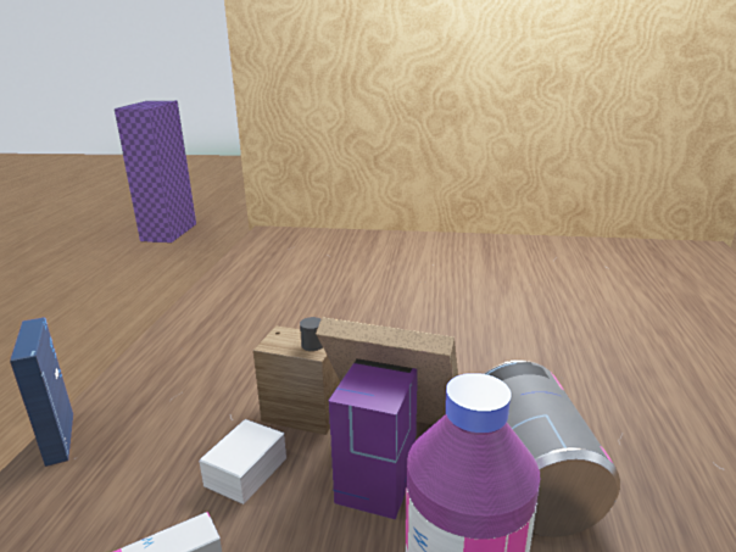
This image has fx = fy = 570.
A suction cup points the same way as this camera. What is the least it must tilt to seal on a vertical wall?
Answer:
approx. 24 degrees
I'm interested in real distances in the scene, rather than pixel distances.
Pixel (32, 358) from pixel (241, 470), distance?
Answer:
approx. 18 cm
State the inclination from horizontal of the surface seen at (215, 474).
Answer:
approx. 89 degrees
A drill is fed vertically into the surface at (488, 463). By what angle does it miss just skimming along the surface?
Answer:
approx. 34 degrees
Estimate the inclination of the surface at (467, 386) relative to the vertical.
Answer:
approx. 90 degrees
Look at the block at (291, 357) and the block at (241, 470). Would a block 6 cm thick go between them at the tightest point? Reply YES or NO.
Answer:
NO
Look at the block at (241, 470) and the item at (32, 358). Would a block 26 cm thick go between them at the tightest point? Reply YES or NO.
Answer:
NO
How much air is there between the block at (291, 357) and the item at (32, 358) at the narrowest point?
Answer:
approx. 16 cm
